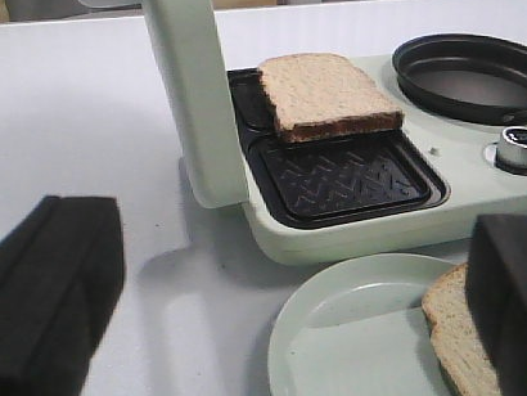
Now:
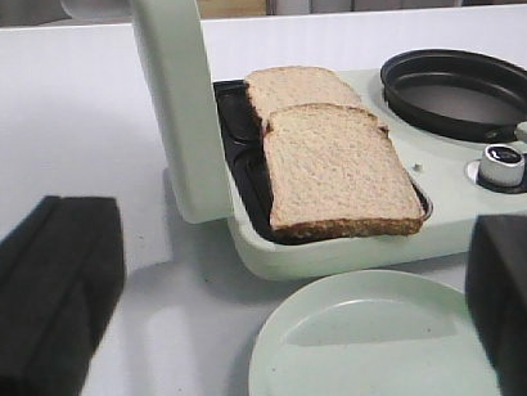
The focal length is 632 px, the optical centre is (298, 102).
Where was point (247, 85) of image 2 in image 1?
[260, 73]
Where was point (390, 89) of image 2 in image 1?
[402, 75]
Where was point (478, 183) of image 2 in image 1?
[496, 165]
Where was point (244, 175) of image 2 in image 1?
[259, 162]
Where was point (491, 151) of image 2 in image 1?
[509, 133]
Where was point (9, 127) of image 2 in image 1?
[26, 120]
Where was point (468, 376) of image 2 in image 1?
hidden
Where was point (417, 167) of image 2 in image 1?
[433, 151]
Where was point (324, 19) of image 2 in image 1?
[336, 7]
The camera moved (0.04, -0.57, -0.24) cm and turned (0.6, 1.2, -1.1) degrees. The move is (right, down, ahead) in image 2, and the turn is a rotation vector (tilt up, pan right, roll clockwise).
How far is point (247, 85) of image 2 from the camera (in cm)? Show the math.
In image 1: (260, 73)
Lens distortion: small
With the camera's turn undone = (260, 73) rotated by (-0.6, -1.2, 1.1) degrees = (247, 79)
Parallax in y = 79 - 85 = -6 px, too small to triangulate
Depth ≈ 60.1 cm
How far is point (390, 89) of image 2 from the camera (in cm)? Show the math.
In image 1: (402, 75)
Lens distortion: small
With the camera's turn undone = (402, 75) rotated by (-0.6, -1.2, 1.1) degrees = (389, 84)
Parallax in y = 84 - 89 = -5 px, too small to triangulate
Depth ≈ 59.5 cm
